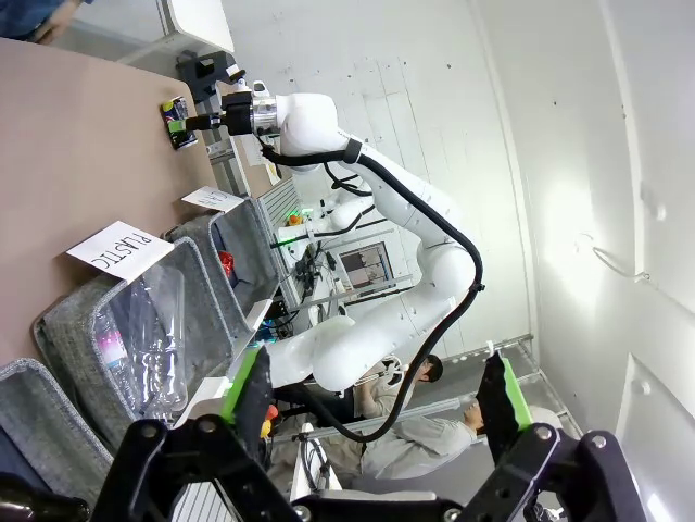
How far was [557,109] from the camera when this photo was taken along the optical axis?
227.7 cm

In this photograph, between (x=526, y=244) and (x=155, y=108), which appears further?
(x=526, y=244)

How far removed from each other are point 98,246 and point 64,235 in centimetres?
5.4

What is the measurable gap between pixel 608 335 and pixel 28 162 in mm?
3049

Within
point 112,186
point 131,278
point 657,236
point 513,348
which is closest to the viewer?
point 131,278

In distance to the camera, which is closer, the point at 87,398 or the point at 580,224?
the point at 87,398

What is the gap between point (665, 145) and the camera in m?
1.37

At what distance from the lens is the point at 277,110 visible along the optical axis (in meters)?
0.74

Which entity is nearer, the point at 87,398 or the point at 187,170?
the point at 87,398

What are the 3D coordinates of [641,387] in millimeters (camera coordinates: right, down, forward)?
(1941, 799, 2003)

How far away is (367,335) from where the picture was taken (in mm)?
855

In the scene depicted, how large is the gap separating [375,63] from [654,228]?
2.59 metres

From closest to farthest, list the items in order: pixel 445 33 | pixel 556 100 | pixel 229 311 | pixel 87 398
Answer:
1. pixel 87 398
2. pixel 229 311
3. pixel 556 100
4. pixel 445 33

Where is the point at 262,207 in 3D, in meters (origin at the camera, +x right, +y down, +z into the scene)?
(-0.401, -0.279, 1.808)

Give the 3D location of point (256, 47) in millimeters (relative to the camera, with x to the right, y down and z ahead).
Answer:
(-830, -2000, 3153)

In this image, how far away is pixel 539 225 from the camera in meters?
3.17

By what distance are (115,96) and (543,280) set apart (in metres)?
3.58

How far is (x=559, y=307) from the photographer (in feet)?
10.19

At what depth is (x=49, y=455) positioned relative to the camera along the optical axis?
0.27 m

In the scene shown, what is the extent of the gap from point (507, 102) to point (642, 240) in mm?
1808

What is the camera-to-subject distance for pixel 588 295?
2.55m

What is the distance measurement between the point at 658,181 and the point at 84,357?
222.3 centimetres

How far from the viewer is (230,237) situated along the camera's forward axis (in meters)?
0.91
